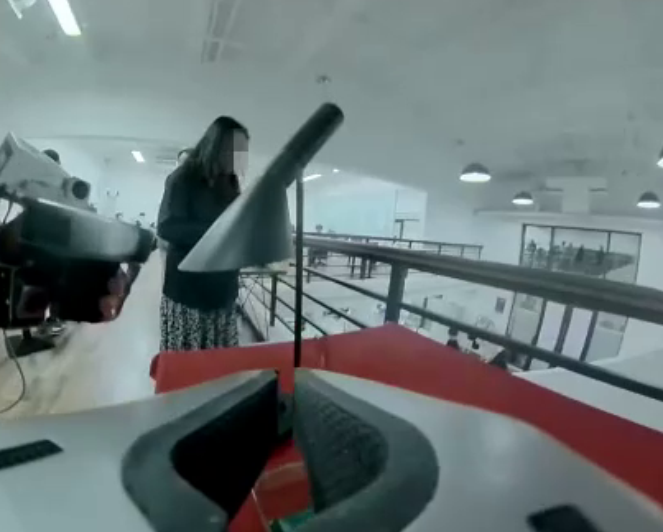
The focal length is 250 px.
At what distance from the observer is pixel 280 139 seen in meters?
3.513

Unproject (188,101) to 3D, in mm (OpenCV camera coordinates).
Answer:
(-1967, -2375, 2712)

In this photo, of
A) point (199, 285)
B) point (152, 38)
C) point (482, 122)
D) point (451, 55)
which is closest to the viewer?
point (199, 285)

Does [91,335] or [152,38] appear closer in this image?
[91,335]

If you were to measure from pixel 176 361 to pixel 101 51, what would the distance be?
4.408 m

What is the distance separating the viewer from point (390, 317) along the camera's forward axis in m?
1.155

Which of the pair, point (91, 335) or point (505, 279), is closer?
point (505, 279)

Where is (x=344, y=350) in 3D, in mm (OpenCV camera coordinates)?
(42, 245, 716)

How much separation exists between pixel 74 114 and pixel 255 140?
9.258ft

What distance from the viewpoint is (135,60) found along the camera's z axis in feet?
6.885

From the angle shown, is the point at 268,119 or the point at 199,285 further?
the point at 268,119

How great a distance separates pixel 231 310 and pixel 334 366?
739 mm

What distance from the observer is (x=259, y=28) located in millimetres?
2307

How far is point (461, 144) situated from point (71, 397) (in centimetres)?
707.9

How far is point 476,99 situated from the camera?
361.0cm

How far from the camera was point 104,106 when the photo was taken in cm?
215.1

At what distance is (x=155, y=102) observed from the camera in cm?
249.9

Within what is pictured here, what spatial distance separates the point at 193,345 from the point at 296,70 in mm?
4087

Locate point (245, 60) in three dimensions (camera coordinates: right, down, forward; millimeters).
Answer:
(-1153, -3080, 2839)

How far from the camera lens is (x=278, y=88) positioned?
3.205 metres

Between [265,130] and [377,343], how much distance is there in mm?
3649

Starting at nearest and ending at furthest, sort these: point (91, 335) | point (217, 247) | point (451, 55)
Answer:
point (217, 247), point (91, 335), point (451, 55)

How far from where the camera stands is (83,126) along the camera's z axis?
2.086 meters
